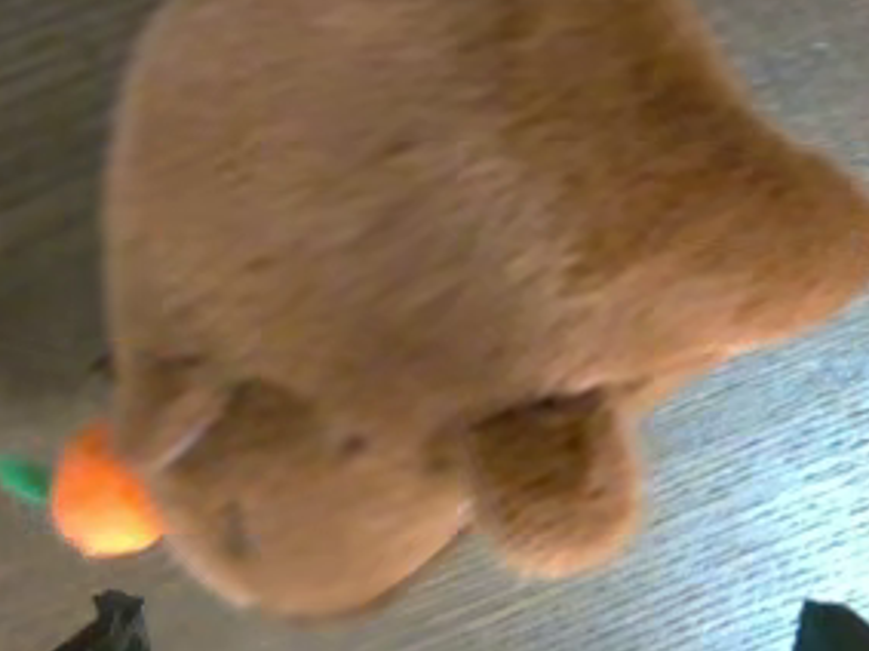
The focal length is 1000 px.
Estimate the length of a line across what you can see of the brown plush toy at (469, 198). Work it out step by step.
Physical span ~ 9.7 cm
Edge pixels: (142, 483), (690, 8)
Apparent span = sqrt((690 - 142)**2 + (483 - 8)**2) = 725 px
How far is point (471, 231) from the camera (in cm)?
11.7
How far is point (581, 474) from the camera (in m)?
0.120
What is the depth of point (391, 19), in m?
0.120
